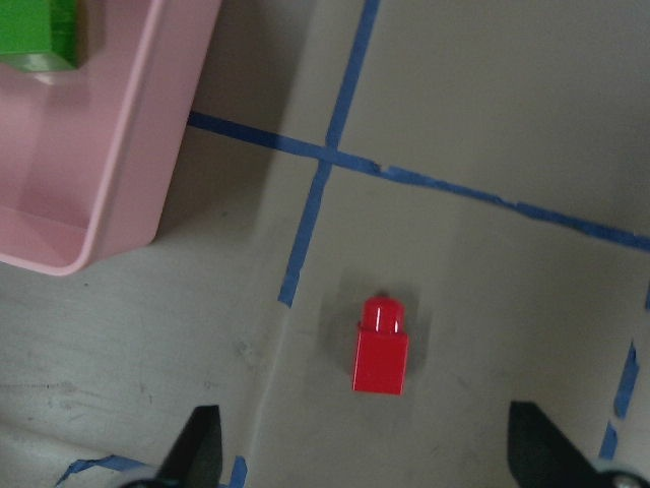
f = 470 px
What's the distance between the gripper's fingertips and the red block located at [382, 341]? ~13 centimetres
